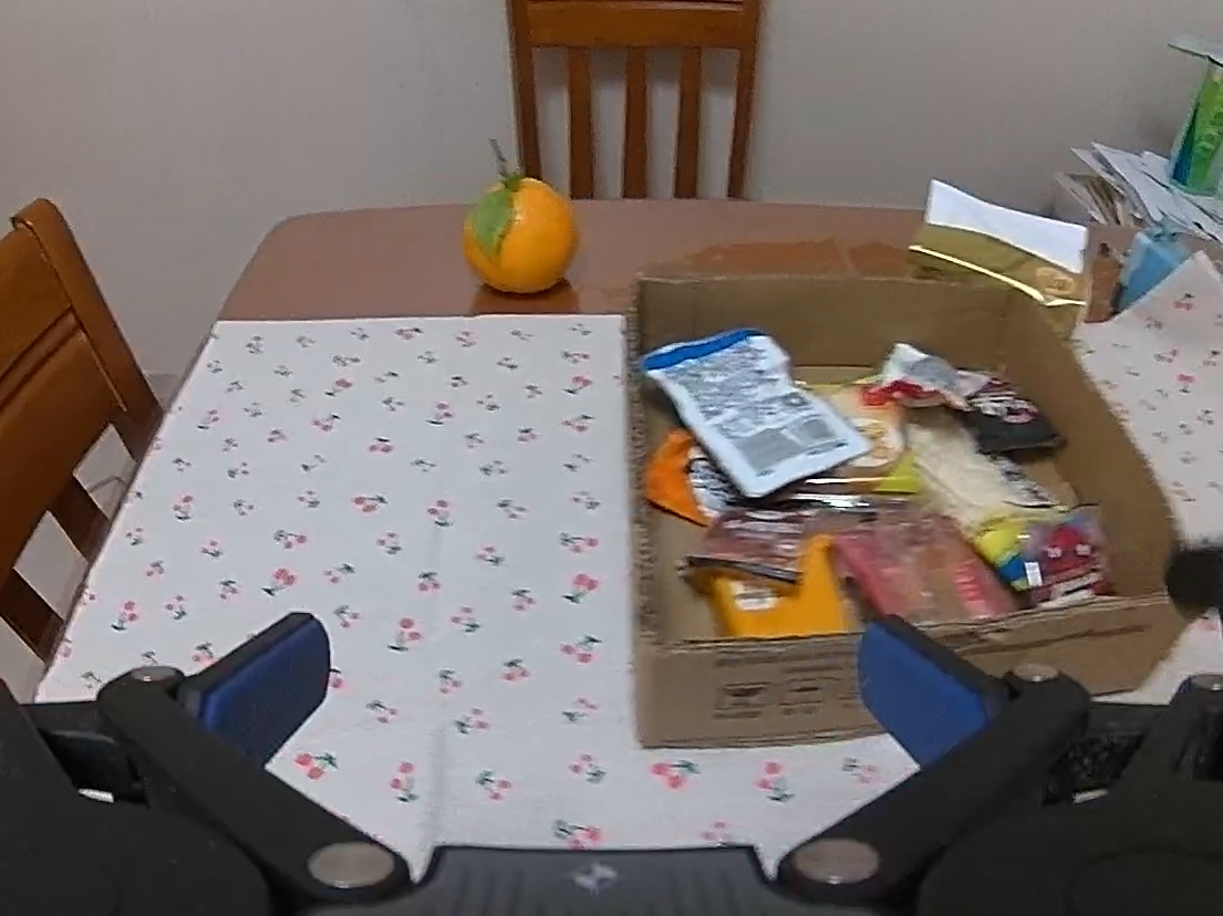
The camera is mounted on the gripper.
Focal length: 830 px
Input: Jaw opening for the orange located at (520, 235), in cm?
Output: Looks like 7.7 cm.
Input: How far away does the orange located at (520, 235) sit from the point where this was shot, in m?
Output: I'd estimate 0.539 m.
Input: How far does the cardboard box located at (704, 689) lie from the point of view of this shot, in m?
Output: 0.287 m.
